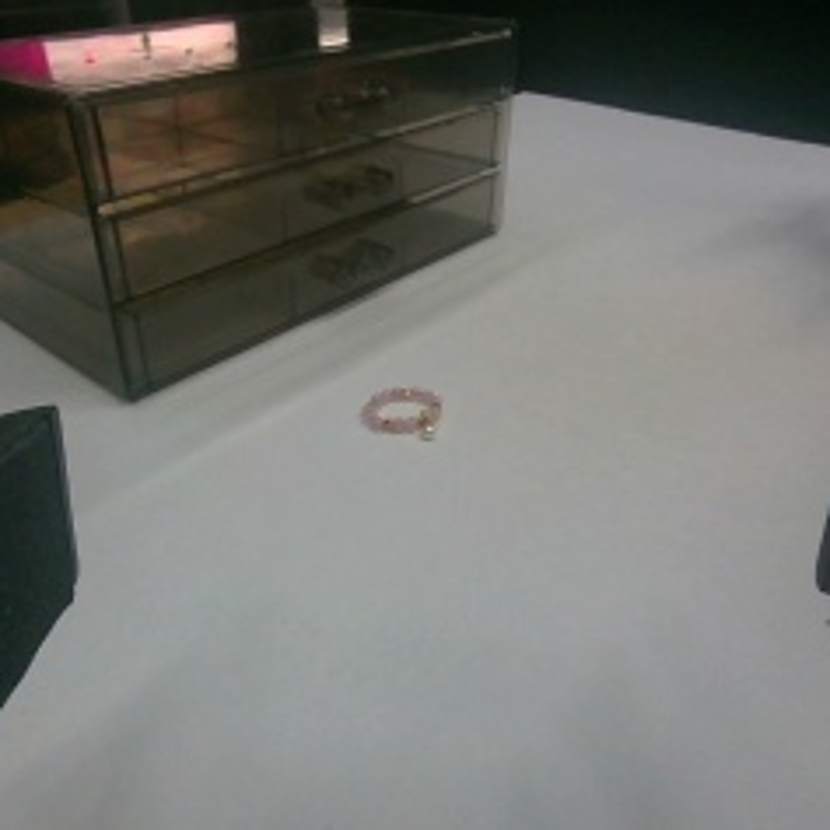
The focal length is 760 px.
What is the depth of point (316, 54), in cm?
28.5
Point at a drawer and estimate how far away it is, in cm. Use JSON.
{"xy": [232, 222], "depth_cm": 28.2}
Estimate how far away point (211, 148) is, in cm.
26.4
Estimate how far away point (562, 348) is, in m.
0.317
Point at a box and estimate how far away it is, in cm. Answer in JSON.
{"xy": [201, 173], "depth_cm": 26.4}
